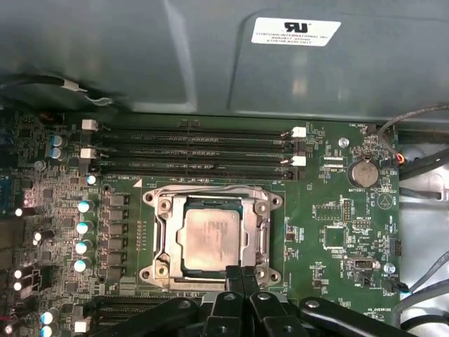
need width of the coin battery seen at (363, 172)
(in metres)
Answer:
Best guess: 0.023 m.
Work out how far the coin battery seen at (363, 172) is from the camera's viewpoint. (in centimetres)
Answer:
Its depth is about 20.7 cm.
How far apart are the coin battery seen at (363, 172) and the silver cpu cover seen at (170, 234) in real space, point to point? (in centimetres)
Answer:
Close to 14.9 cm.
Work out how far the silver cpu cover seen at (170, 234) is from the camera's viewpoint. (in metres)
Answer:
Somewhere near 0.198 m.
